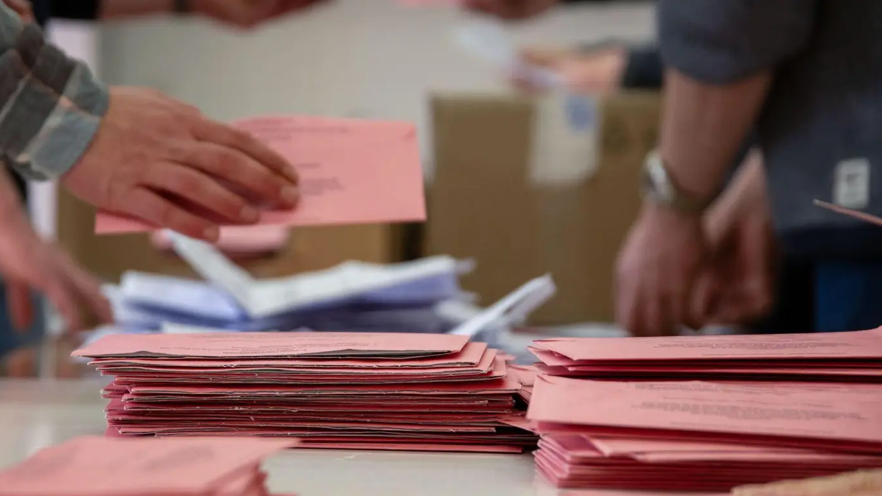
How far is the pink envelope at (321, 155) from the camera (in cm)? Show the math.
Endpoints: (95, 215), (425, 200)
Physical size ≈ 22.9 cm
Apparent size = √((425 − 95)² + (215 − 200)²) = 330 px
Focal length ≈ 2870 px
Distance = focal length × physical size ÷ apparent size = 2870 × 22.9 ÷ 330 = 199.2 cm
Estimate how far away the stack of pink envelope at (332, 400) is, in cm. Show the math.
Endpoints: (91, 363), (527, 374)
Physical size ≈ 28.2 cm
Apparent size = √((527 − 91)² + (374 − 363)²) = 436 px
Distance = focal length × physical size ÷ apparent size = 2870 × 28.2 ÷ 436 = 185.6 cm
